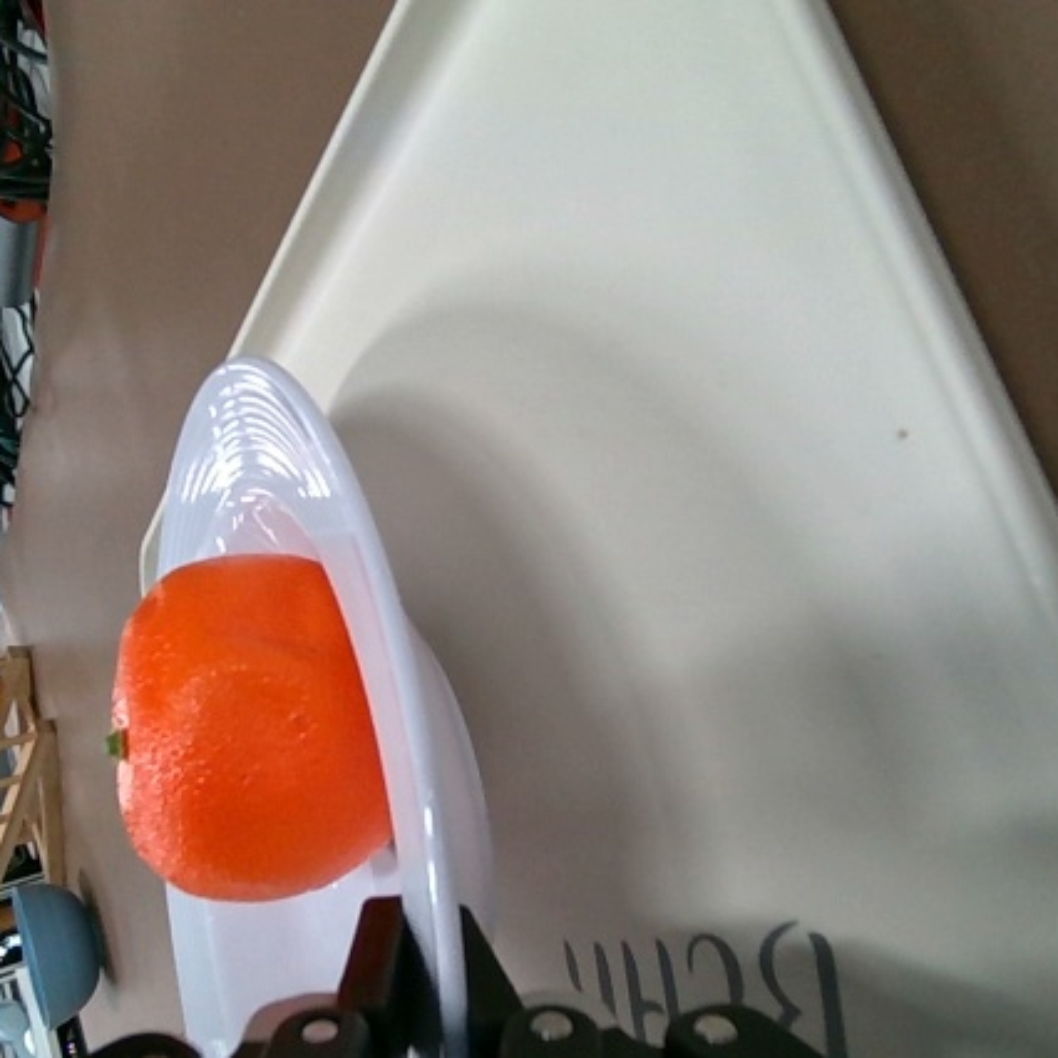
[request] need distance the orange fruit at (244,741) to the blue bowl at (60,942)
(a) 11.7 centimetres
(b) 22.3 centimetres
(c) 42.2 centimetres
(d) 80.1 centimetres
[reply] (d) 80.1 centimetres
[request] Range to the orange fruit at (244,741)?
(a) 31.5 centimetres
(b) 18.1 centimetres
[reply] (b) 18.1 centimetres
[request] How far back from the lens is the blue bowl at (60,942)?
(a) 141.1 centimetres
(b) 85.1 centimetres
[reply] (b) 85.1 centimetres
